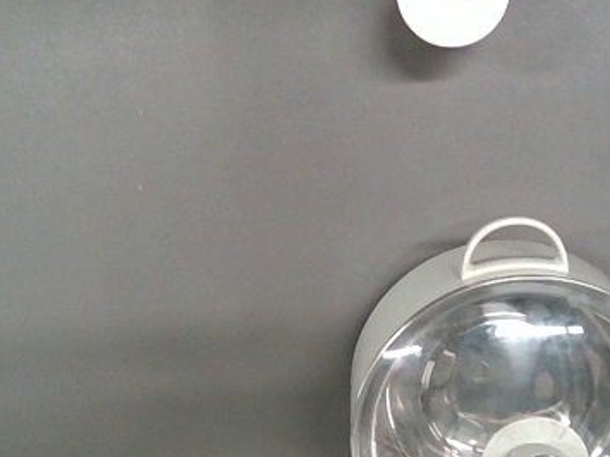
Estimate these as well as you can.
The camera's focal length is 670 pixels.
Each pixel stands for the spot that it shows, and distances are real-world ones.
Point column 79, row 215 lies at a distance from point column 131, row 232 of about 1.8 in.
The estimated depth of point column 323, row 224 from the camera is 22.2 in.
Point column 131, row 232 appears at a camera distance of 22.9 in.
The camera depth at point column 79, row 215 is 22.9 in.
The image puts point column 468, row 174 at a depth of 21.5 in.
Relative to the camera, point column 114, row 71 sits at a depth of 22.1 in.
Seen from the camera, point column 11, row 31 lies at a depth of 22.3 in.
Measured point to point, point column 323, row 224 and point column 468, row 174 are 5.0 in apart.
